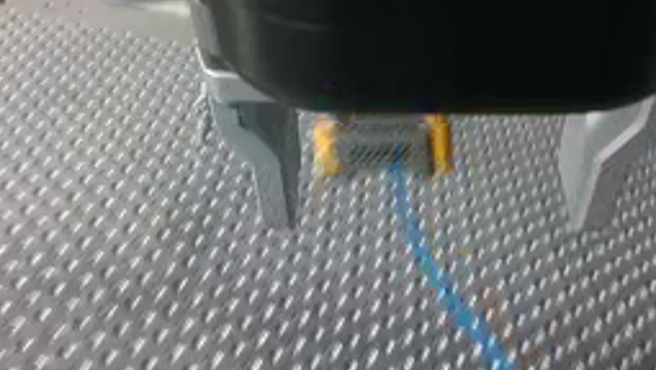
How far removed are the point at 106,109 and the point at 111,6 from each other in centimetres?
19.3

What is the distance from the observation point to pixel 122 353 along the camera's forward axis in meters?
0.399

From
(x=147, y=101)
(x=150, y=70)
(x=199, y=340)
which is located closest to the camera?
(x=199, y=340)

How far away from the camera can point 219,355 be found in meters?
0.408

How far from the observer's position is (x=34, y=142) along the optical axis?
1.755 feet

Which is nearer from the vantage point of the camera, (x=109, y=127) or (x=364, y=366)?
(x=364, y=366)

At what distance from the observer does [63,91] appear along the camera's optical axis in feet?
1.958

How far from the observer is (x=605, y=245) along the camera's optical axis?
0.557 metres

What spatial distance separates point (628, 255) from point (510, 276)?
0.343ft

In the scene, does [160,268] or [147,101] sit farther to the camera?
[147,101]

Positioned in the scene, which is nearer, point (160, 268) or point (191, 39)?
point (160, 268)

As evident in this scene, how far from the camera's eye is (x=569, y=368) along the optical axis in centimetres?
44.7

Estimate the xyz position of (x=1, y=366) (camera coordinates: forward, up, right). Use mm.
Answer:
(380, -85, -153)

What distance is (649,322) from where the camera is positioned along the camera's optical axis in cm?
49.1

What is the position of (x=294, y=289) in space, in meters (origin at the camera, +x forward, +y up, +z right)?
(0.458, -0.061, -0.019)

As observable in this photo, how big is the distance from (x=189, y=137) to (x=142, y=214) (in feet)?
0.329

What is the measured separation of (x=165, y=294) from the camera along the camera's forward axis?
0.439m

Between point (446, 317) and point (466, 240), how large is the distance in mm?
83

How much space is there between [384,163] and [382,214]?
0.573ft

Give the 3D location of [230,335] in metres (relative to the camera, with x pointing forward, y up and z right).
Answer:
(0.421, -0.080, -0.052)

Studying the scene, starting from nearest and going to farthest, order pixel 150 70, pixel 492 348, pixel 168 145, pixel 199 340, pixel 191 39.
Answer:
1. pixel 199 340
2. pixel 492 348
3. pixel 168 145
4. pixel 150 70
5. pixel 191 39

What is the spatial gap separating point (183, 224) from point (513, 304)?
0.688 ft

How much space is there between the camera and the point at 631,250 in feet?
1.822
